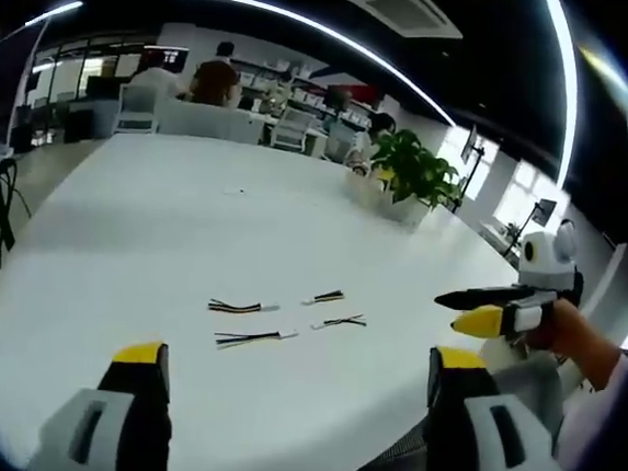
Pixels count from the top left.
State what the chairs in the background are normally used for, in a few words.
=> Sitting on
What's the spatial distance between the potted plant @ column 415, row 179 and the point @ column 152, row 220? Round it.
=> 76 cm
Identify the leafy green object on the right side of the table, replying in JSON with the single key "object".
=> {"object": "potted plant"}
Which one is closer up, the potted plant @ column 415, row 179 or pixel column 200, row 113?
=> The potted plant @ column 415, row 179
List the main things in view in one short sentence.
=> In view are a white table, short wired connectors, a potted plant, chairs, several people and grippers with yellow tips.
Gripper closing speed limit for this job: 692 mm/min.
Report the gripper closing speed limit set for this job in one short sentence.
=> The gripper closing speed limit is 692 mm/min.
What depth would a depth sensor at the camera report for the point @ column 152, row 220? Round it.
=> 34 cm
